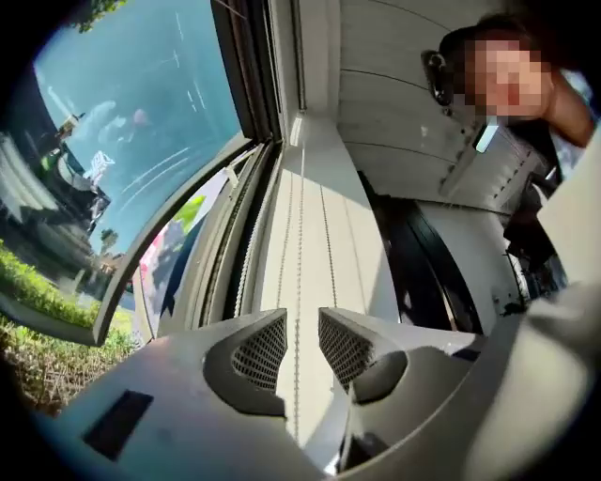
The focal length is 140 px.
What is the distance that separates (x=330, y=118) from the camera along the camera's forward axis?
2.367 feet

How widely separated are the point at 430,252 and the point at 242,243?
1.971 feet

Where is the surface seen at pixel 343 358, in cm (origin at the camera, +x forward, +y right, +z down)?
(7.9, 2.8, 8.0)

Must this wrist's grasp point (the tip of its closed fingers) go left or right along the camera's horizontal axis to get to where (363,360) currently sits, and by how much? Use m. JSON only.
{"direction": "right", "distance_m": 0.025}

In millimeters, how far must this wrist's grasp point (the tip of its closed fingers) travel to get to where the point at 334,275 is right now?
136

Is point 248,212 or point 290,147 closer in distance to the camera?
point 248,212

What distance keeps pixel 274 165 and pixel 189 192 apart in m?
0.244

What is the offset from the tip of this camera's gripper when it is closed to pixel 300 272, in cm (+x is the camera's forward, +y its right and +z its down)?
(13.3, -1.1, 0.2)

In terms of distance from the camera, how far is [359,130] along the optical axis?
3.773 ft

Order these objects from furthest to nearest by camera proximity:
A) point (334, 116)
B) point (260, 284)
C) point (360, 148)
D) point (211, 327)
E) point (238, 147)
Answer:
1. point (360, 148)
2. point (334, 116)
3. point (238, 147)
4. point (260, 284)
5. point (211, 327)

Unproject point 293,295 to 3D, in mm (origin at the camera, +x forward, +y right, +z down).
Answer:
(223, -15, 89)

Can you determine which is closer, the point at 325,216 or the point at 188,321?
the point at 188,321

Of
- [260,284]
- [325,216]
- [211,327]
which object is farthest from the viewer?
[325,216]

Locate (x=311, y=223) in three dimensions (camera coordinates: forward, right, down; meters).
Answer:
(0.299, 0.018, -0.039)

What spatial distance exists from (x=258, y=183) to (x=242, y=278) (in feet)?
0.756

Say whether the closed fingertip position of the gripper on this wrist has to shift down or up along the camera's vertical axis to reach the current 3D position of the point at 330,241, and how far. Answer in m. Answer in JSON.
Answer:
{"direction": "up", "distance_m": 0.052}

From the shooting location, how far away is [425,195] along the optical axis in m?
1.628

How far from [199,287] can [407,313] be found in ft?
1.253

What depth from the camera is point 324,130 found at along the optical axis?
60.4 centimetres

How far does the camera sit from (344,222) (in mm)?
297

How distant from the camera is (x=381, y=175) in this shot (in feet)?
4.971

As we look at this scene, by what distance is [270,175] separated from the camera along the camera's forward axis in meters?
0.357

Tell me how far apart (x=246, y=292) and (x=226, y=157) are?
0.388m

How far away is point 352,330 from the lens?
0.071 meters

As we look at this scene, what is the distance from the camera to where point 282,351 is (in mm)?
100

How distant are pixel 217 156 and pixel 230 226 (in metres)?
0.310

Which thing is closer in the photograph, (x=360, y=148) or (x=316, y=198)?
(x=316, y=198)
